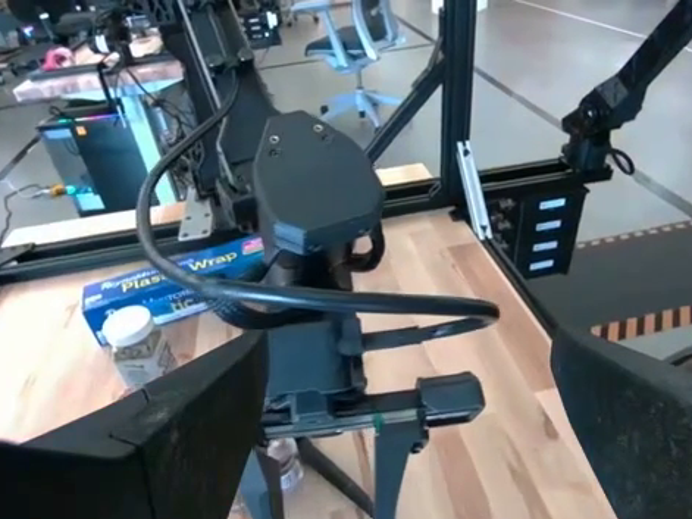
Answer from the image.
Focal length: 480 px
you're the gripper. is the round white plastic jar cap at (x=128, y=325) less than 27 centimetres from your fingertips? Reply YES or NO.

NO

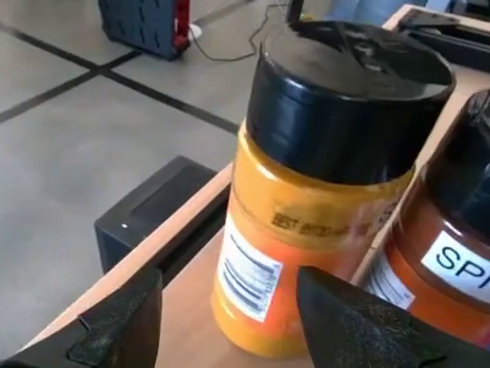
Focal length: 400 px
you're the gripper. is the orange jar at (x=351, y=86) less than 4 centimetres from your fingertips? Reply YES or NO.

NO

